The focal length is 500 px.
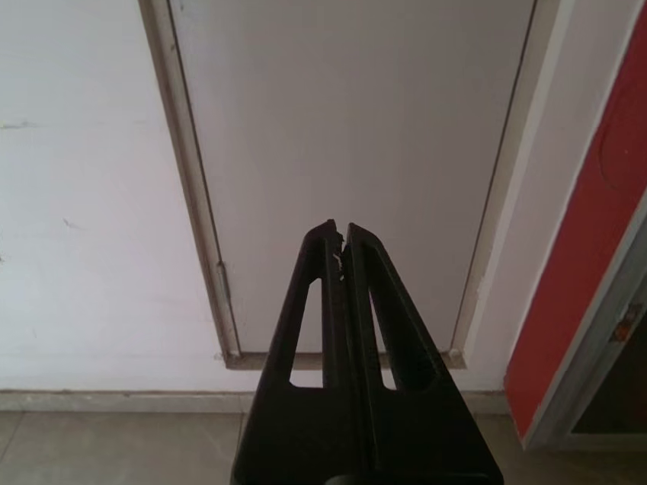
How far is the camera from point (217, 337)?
3.624 ft

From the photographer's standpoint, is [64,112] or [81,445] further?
[81,445]

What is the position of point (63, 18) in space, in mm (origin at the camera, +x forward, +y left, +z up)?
(665, 359, 309)

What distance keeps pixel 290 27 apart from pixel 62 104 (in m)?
0.369

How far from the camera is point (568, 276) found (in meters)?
0.859

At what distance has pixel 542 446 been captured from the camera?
103.7 cm

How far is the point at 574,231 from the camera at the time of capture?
842 millimetres

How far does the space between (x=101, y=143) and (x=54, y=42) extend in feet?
0.530

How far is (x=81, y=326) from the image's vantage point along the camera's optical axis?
1.081m

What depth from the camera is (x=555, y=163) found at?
81.6 centimetres

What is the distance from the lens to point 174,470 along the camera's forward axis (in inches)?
46.05

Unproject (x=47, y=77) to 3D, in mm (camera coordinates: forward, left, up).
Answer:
(716, 412, 247)

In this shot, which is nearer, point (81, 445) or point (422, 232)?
point (422, 232)

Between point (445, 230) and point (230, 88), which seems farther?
point (445, 230)

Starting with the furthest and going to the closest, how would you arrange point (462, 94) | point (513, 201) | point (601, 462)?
point (601, 462) > point (513, 201) > point (462, 94)

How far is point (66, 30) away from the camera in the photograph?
67.5 centimetres

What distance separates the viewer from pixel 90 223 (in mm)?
892

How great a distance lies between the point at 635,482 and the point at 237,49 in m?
1.251

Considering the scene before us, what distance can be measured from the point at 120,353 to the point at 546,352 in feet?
3.067

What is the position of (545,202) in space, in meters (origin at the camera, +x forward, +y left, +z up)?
(0.866, -0.378, 0.070)

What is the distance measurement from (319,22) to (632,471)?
1.196 m

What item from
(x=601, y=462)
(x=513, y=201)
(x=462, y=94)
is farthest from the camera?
(x=601, y=462)

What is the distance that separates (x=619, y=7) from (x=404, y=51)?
10.98 inches
